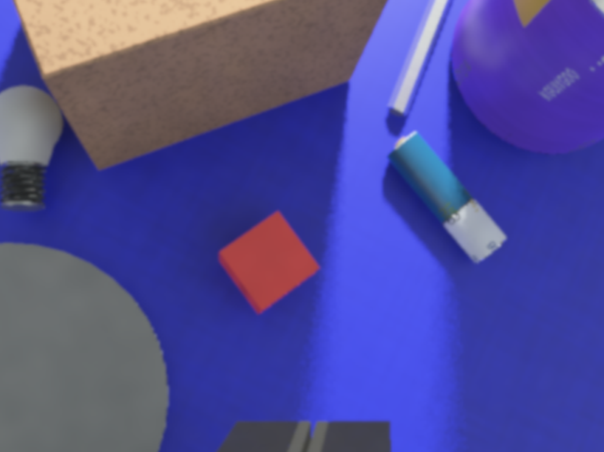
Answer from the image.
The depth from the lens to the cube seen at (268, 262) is 0.270 m.
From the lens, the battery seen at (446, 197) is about 0.289 m away.
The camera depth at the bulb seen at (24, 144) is 0.272 m.
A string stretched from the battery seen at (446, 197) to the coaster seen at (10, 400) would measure 0.157 m.
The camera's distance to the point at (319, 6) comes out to 0.221 m.
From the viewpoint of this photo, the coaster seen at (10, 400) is 0.275 m away.
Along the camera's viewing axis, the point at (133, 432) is 0.277 m out.
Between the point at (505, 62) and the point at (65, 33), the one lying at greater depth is the point at (505, 62).
